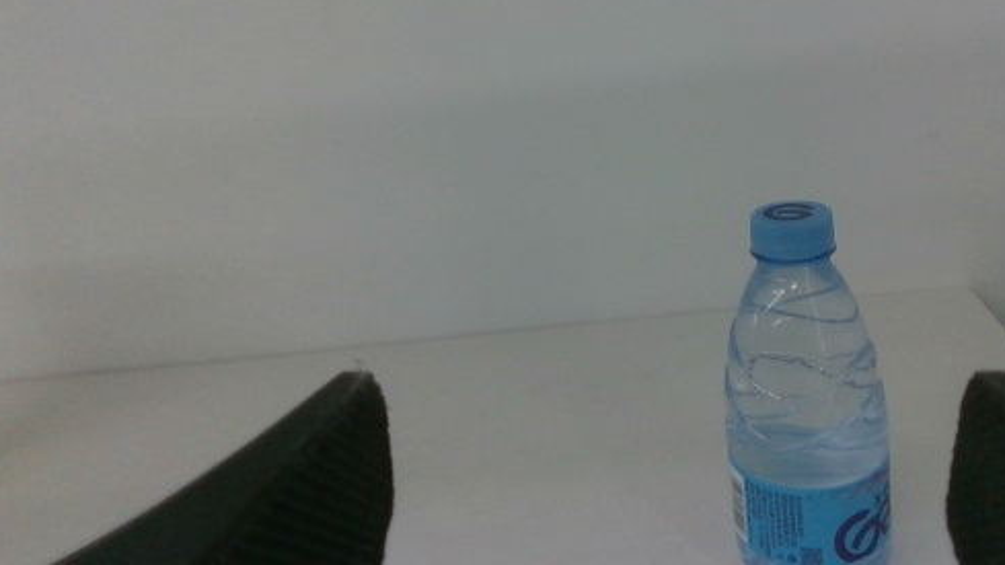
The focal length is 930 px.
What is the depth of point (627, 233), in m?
0.652
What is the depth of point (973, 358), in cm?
57.3
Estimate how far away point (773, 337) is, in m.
0.354
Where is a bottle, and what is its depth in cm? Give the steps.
Pixel: (802, 387)
Edges: (727, 386), (881, 381)
Apparent size = √((881 − 727)² + (386 − 381)²) = 154 px
Real size ≈ 6.1 cm
Depth = focal length × real size ÷ apparent size = 930 × 6.1 ÷ 154 = 36.8 cm
